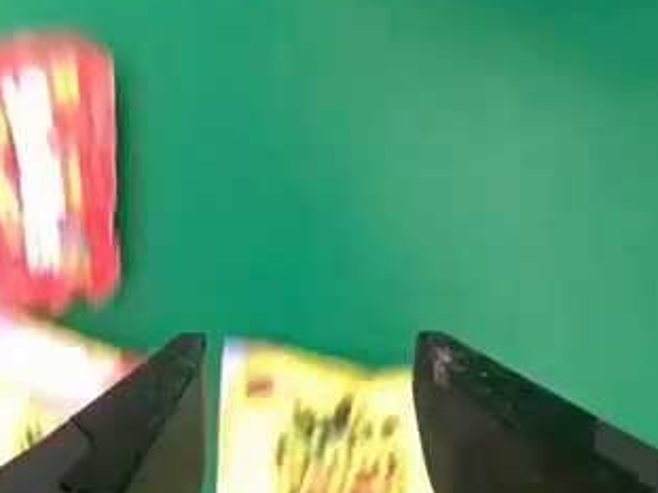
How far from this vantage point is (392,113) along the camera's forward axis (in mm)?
217

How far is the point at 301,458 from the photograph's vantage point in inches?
8.20

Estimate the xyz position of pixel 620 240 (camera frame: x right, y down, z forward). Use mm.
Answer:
(87, -2, 218)

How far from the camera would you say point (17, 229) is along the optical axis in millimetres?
207

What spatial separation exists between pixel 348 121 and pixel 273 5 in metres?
0.043

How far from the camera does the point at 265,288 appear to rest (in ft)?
0.709

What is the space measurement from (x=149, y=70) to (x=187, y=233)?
0.175ft

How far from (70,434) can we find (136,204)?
0.511 ft

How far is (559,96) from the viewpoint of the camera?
0.218 meters

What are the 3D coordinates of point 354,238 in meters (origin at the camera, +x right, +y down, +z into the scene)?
(0.007, -0.003, 0.217)

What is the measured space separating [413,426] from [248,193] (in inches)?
3.40

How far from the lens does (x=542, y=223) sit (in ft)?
0.714

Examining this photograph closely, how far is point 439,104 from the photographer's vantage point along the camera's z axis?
8.54 inches

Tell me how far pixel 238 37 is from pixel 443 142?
7.2 cm

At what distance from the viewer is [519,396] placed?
3.25 inches

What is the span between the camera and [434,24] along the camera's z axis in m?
0.217

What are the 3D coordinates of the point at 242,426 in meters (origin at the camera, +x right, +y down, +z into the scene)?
(-0.027, 0.055, 0.211)
